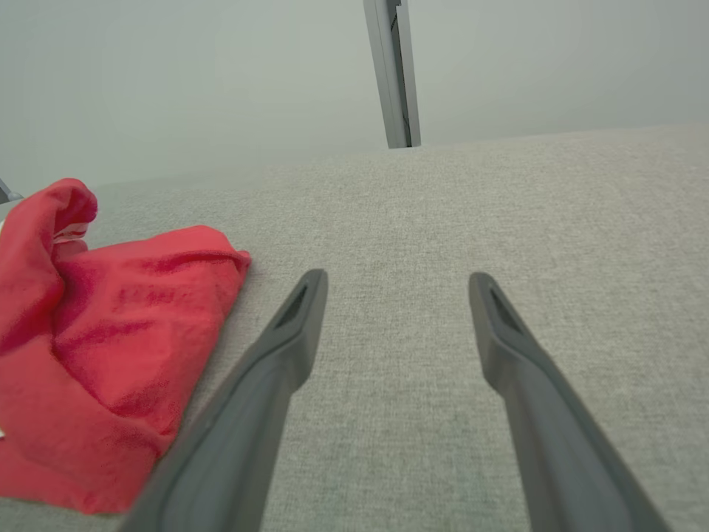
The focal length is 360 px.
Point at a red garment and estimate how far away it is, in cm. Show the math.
Location: (100, 318)
Opposite edges: (35, 499), (127, 243)
Apparent size = √((127 - 35)² + (499 - 243)²) = 272 px
Real size ≈ 11.8 cm
Distance from the camera = focal length × real size / apparent size = 360 × 11.8 / 272 = 15.6 cm
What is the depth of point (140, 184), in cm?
41.5
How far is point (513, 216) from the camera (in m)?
0.244
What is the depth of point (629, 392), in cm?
14.5
